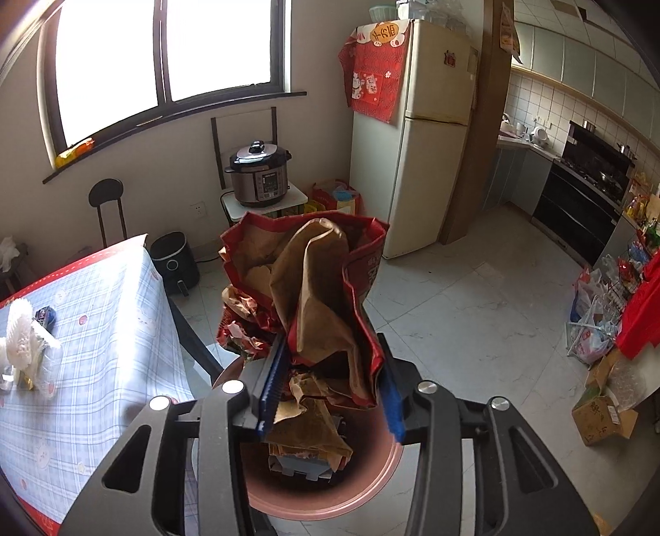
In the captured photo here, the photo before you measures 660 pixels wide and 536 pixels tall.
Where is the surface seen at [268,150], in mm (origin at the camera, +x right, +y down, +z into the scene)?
(-276, -566, 1038)

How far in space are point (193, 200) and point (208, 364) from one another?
95.2 cm

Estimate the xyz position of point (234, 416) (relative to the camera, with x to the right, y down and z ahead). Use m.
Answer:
(-0.029, 0.043, 0.065)

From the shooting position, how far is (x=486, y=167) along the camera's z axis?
136.1 cm

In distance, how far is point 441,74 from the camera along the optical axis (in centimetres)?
80.7

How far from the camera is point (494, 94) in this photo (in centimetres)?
96.5

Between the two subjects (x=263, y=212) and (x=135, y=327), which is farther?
(x=263, y=212)

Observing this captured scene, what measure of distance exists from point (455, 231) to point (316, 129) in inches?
46.33

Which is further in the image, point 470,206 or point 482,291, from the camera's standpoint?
point 470,206

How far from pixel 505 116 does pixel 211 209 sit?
10.382 feet

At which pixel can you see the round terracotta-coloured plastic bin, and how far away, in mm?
(371,483), 226 mm

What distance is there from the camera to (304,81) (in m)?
1.126

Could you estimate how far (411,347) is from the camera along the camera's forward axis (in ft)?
3.681

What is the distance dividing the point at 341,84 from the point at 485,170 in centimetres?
109.6

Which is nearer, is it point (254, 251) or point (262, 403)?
point (262, 403)

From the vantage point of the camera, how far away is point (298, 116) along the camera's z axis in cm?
127.2

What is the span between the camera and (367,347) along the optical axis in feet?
0.332

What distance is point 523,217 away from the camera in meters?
2.156
